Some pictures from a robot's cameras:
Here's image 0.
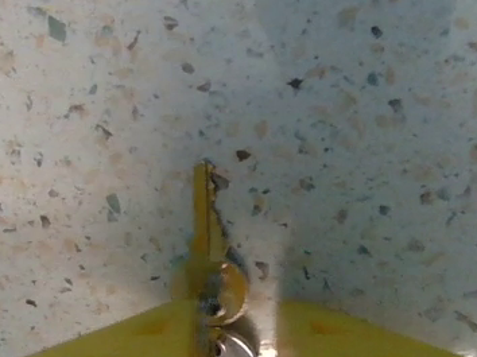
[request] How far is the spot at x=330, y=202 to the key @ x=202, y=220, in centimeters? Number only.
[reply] 2.2
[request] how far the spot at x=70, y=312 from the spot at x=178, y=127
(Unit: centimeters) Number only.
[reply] 4.6
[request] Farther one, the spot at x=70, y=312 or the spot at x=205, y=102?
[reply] spot at x=70, y=312
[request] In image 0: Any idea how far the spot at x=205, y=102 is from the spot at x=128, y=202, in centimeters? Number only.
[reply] 2.4
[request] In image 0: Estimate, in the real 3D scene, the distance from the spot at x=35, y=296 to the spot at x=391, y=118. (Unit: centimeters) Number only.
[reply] 7.6
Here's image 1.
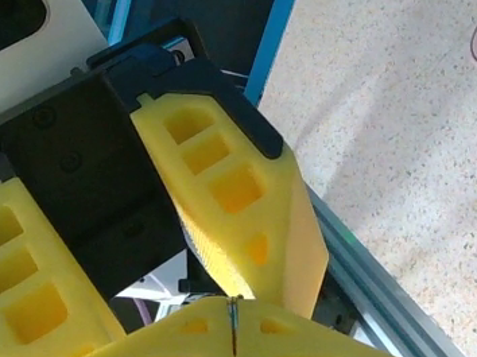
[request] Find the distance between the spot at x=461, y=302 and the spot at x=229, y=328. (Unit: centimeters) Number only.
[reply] 38.2
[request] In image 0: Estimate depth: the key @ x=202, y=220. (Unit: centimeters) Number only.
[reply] 9.1
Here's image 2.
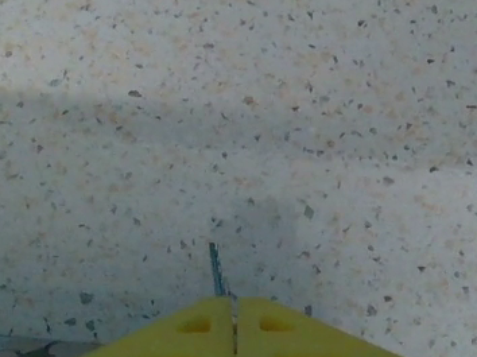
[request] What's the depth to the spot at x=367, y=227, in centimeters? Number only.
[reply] 17.5
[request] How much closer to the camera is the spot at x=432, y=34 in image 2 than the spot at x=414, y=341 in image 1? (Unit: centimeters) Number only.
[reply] 27.5
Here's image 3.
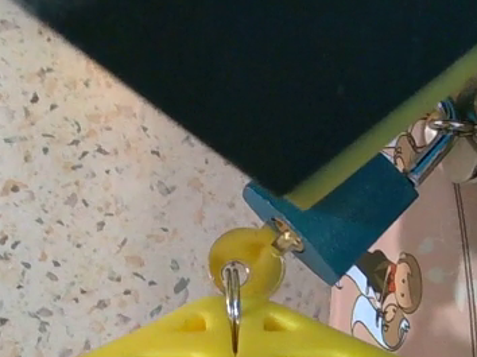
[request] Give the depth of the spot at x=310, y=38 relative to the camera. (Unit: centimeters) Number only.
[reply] 5.1
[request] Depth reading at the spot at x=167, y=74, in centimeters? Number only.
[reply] 4.5
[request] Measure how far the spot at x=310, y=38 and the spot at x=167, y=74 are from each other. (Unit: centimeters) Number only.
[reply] 1.6
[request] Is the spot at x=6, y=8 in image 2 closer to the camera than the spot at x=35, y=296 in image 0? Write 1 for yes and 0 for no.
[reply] 0
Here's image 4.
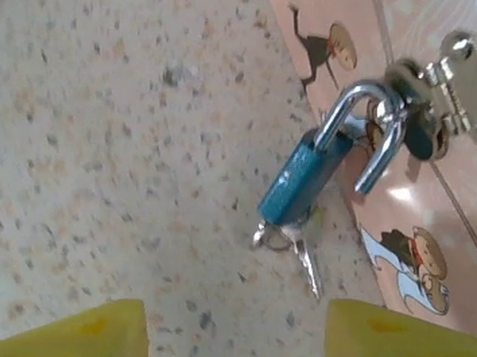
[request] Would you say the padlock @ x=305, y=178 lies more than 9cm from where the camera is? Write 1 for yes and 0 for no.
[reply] 1
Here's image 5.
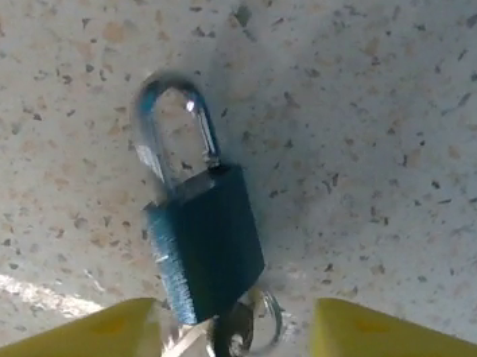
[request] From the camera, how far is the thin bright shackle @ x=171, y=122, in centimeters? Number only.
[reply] 11.3
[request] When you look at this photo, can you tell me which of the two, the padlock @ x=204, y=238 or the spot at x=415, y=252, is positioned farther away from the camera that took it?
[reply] spot at x=415, y=252
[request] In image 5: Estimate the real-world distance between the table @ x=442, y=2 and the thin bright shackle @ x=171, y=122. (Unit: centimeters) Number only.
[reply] 6.4
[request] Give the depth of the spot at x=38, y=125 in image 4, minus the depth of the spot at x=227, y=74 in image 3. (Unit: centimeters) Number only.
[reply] 9.8
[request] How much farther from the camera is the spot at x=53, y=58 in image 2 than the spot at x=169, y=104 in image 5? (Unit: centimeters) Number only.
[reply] 7.1
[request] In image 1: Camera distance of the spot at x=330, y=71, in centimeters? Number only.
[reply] 60.7
